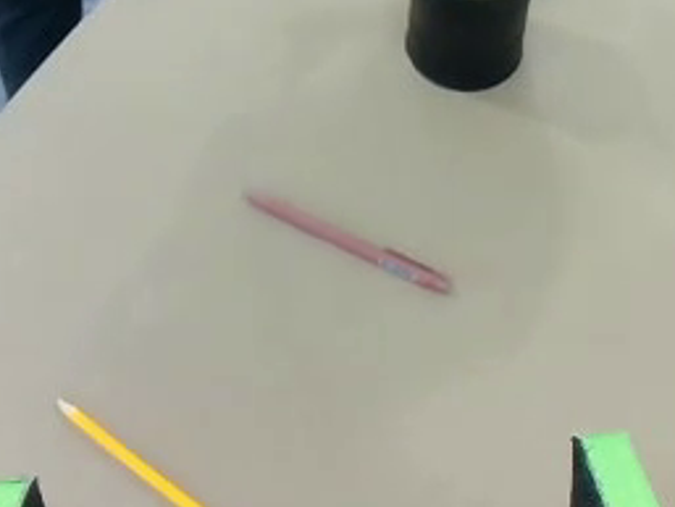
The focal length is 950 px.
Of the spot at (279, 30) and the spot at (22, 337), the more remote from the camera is the spot at (279, 30).
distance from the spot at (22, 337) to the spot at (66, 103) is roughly 17.4 cm
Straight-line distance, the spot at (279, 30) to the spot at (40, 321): 26.4 cm.
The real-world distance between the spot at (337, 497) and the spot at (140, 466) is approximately 11.5 cm.
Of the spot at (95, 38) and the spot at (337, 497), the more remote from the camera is the spot at (95, 38).
